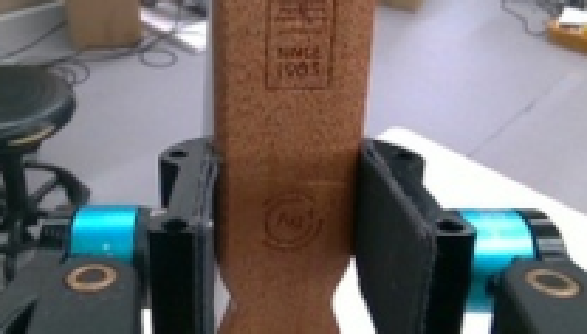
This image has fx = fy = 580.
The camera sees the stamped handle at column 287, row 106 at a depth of 0.09 m.
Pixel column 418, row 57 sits 2.60 m from the camera.
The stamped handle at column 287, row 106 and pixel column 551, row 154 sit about 2.16 m from each other.
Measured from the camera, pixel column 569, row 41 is 2.84 m away.
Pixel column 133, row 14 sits 2.23 m from the camera.
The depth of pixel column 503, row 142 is 2.11 m.
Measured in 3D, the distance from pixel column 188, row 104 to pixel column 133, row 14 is 0.53 m.
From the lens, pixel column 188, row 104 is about 2.00 m away.
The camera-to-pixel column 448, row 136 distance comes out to 2.09 m.
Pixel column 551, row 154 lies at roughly 2.07 m from the camera.
